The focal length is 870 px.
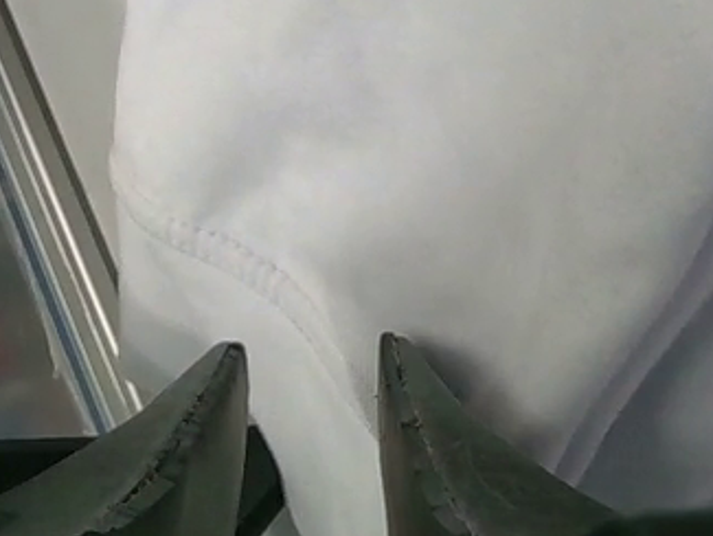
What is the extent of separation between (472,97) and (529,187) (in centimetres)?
1.7

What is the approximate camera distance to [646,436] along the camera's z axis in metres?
0.137

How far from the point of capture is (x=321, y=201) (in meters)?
0.167

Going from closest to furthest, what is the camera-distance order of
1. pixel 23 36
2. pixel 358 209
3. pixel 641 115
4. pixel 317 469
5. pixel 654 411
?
pixel 641 115 < pixel 654 411 < pixel 358 209 < pixel 317 469 < pixel 23 36

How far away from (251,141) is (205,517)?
0.089 metres

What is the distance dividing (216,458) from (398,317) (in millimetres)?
57

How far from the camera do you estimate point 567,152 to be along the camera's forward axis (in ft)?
0.400

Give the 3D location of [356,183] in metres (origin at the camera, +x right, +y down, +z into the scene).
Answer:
(0.000, -0.015, 0.158)

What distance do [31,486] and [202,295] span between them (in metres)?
0.117

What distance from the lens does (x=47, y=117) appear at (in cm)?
37.6

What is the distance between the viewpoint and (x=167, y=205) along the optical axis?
0.635 ft

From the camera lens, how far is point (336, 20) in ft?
0.491

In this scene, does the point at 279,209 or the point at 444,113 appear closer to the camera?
the point at 444,113

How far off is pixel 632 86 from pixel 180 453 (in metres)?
0.071

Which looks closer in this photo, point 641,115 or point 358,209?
point 641,115

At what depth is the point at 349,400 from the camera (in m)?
0.180

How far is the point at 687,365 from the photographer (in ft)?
0.412

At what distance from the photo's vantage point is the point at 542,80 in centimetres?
12.2

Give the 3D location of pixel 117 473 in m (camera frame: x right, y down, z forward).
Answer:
(-0.024, 0.021, 0.088)

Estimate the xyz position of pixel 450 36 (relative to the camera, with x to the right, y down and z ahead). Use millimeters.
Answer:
(15, -36, 133)

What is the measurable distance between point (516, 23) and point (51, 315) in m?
0.347

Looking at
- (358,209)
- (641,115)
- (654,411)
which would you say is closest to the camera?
(641,115)

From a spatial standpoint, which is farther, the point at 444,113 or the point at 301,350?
the point at 301,350
